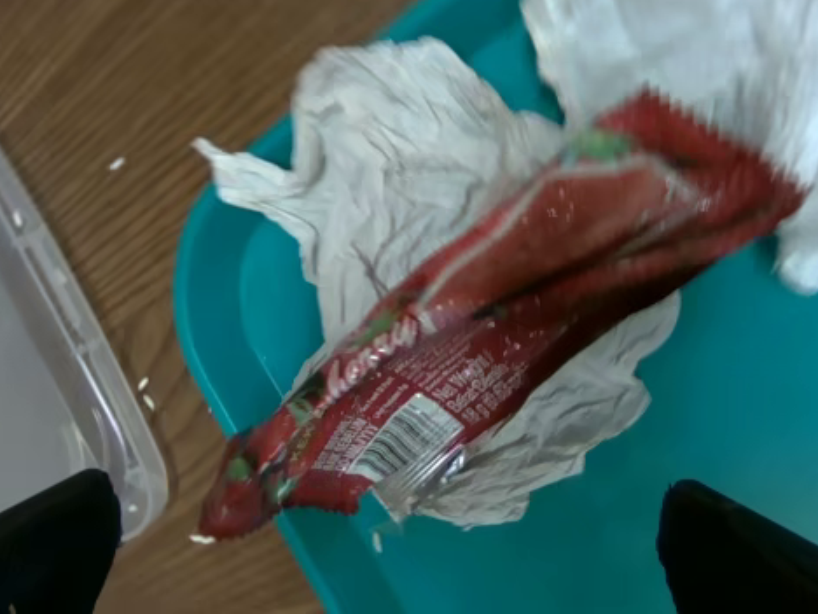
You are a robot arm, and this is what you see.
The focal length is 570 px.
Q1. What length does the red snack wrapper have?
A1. 140 millimetres.

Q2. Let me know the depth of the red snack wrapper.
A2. 109 millimetres.

